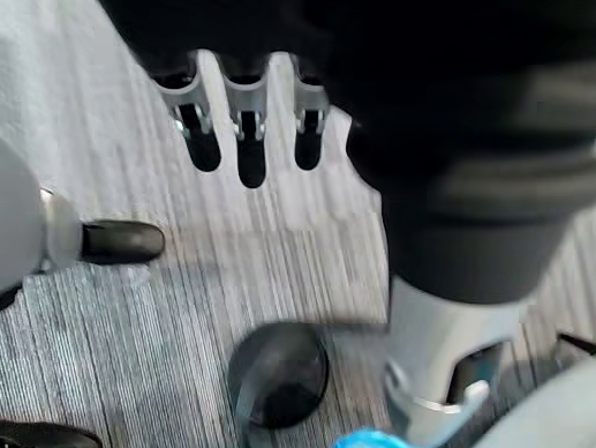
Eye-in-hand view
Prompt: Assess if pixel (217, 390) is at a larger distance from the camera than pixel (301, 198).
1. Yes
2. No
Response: 2.

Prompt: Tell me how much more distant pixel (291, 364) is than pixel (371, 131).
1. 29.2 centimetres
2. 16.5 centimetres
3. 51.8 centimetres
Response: 3.

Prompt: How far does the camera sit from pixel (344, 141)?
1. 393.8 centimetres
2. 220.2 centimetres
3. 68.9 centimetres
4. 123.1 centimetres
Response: 3.

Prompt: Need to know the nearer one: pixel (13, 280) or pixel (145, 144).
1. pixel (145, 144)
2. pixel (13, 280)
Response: 2.

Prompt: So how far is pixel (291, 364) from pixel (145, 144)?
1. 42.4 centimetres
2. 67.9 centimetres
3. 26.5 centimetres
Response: 1.

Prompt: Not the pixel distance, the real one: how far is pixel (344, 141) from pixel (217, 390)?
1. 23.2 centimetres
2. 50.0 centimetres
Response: 2.

